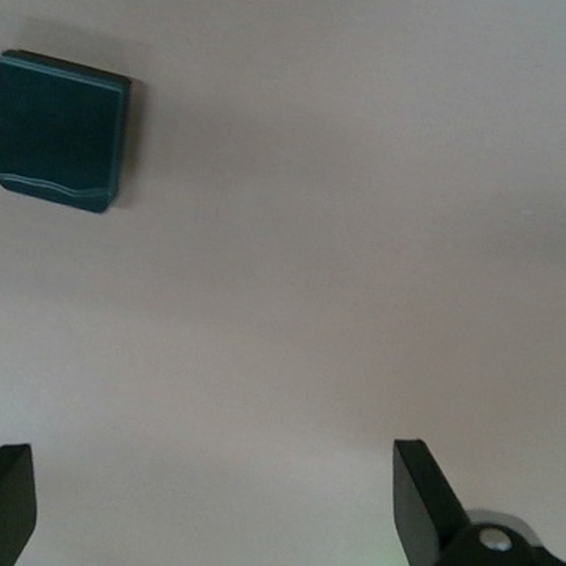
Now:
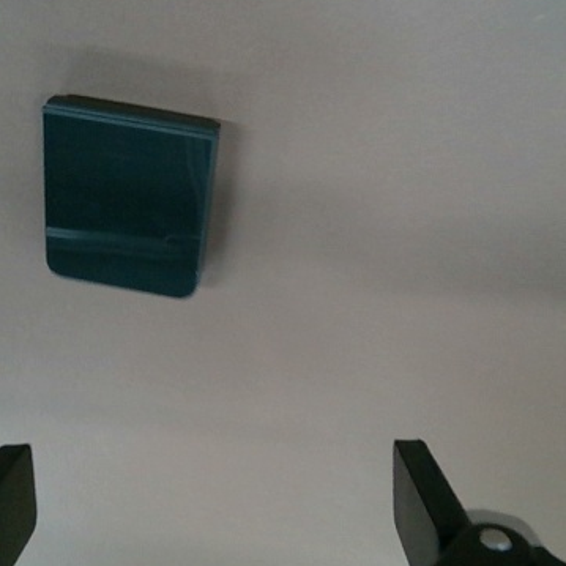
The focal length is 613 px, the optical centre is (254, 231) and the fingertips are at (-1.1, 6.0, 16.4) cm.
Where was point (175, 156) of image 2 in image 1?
[96, 104]
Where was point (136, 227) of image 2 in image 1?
[65, 156]
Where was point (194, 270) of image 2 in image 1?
[108, 193]
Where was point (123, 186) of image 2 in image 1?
[56, 124]
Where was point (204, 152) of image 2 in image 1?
[116, 101]
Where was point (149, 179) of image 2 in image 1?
[75, 119]
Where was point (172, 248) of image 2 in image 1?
[91, 175]
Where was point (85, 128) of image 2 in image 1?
[30, 76]
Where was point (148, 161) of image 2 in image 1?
[76, 105]
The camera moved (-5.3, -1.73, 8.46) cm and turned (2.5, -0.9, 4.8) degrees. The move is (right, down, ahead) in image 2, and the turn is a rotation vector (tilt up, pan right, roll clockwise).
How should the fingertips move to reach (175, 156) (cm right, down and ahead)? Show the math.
In image 1: (96, 104)
Lens distortion: small
Without the rotation = (96, 104) rotated by (-2.5, 0.9, -4.8) degrees = (99, 145)
Parallax in x = 99 − 175 = -76 px
Pixels from centre = 99 − 254 = -155 px
Depth = (focal length × move right − pixels from centre × move ahead) ÷ parallax = (613 × (-5.3) − (-155) × 8.46) ÷ (-76) = (-3248.9 − (-1311.3)) ÷ (-76) = -1937.6 ÷ (-76) = 25.5 cm
Right of the camera = (x − centre x) × depth ÷ focal length = (175 − 254) × 25.5 ÷ 613 = -3.3 cm
Down from the camera = (y − centre y) × depth ÷ focal length = (156 − 231) × 25.5 ÷ 613 = -3.1 cm
Offset = (right, down, depth) − fingertips = (-3.3, -3.1, 25.5) − (-1.1, 6.0, 16.4) = (-2.2, -9.1, 9.1) cm
Between the fingers? no
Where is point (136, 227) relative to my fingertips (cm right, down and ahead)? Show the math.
In image 1: (65, 156)
Lens distortion: small
Without the rotation = (65, 156) rotated by (-2.5, 0.9, -4.8) degrees = (72, 199)
Parallax in x = 72 − 136 = -64 px
Pixels from centre = 72 − 254 = -182 px
Depth = (focal length × move right − pixels from centre × move ahead) ÷ parallax = (613 × (-5.3) − (-182) × 8.46) ÷ (-64) = (-3248.9 − (-1539.72)) ÷ (-64) = -1709.18 ÷ (-64) = 26.7 cm
Right of the camera = (x − centre x) × depth ÷ focal length = (136 − 254) × 26.7 ÷ 613 = -5.1 cm
Down from the camera = (y − centre y) × depth ÷ focal length = (227 − 231) × 26.7 ÷ 613 = -0.2 cm
Offset = (right, down, depth) − fingertips = (-5.1, -0.2, 26.7) − (-1.1, 6.0, 16.4) = (-4.0, -6.2, 10.3) cm
Between the fingers? no
